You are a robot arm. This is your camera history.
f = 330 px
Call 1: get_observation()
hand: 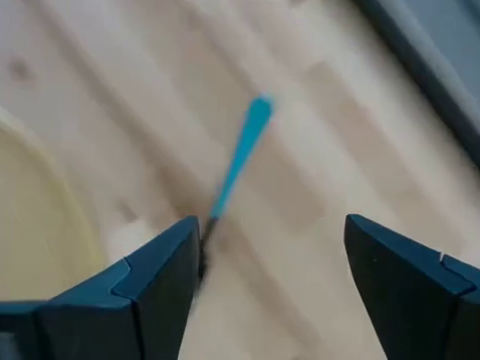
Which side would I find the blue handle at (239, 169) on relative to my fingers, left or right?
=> left
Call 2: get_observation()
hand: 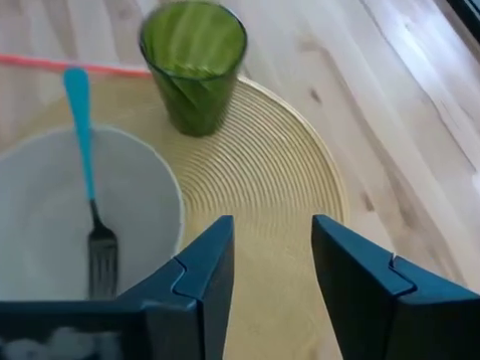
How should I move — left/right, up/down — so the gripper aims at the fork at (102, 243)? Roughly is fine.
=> 6 in to the left, 4 in down
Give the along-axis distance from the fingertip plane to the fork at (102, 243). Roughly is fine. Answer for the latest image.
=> 6 in
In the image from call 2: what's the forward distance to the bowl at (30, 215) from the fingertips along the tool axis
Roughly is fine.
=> 7 in
